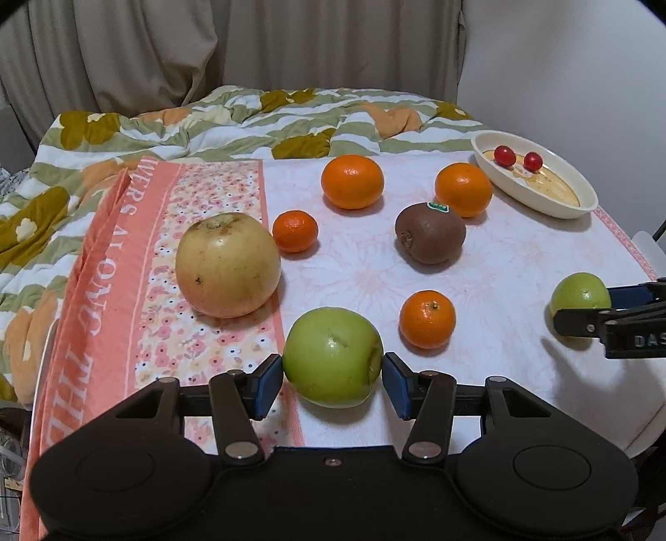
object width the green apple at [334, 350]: 1.8 inches
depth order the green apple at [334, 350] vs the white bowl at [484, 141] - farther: the white bowl
